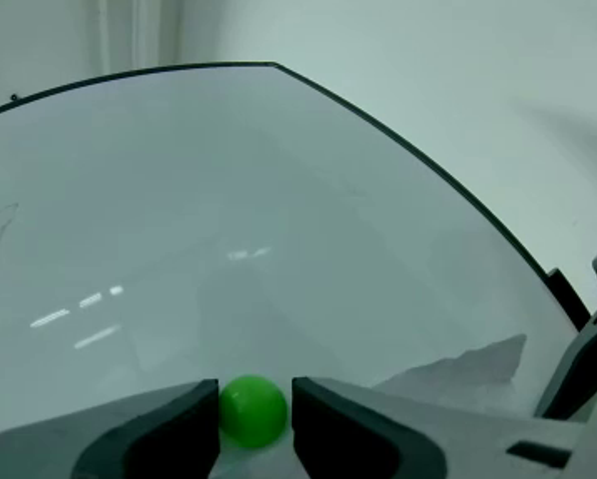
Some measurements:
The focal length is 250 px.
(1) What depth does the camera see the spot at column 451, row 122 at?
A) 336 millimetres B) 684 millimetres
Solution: B
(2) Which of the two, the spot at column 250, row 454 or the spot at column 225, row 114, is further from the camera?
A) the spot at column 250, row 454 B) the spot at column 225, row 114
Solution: B
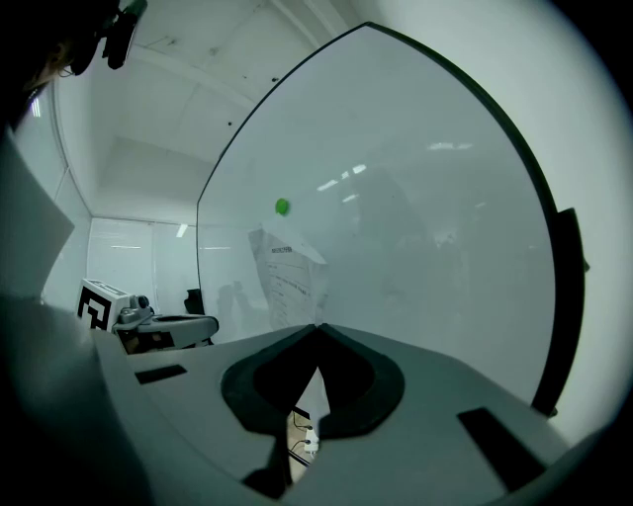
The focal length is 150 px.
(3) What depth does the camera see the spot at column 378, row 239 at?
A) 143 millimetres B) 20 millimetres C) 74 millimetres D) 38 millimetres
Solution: A
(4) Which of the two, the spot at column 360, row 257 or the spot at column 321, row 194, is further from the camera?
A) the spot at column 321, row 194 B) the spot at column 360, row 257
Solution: A
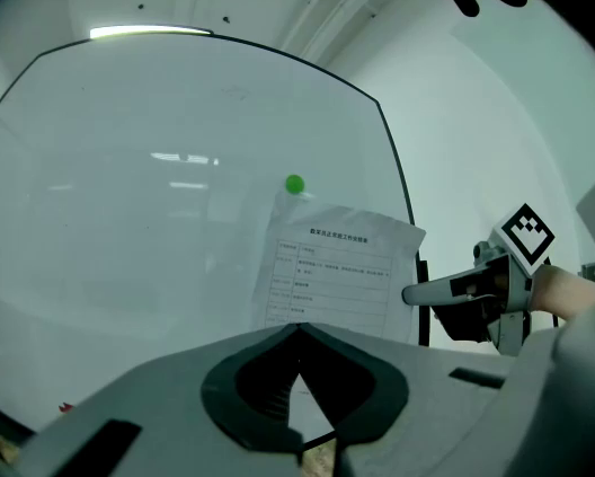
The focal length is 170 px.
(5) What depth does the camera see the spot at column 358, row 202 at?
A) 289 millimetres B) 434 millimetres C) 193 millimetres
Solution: A
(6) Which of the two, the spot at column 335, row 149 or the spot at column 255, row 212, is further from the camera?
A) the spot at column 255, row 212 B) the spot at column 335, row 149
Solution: B
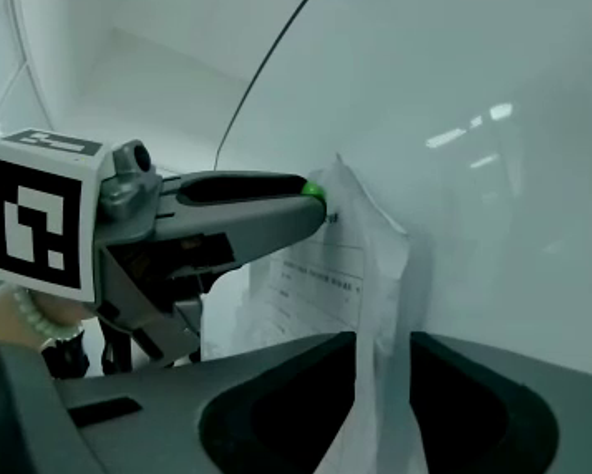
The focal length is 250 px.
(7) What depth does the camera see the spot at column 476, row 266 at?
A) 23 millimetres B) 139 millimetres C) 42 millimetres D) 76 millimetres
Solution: D
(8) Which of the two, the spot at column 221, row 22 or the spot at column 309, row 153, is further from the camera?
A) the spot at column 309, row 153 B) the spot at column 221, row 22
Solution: B
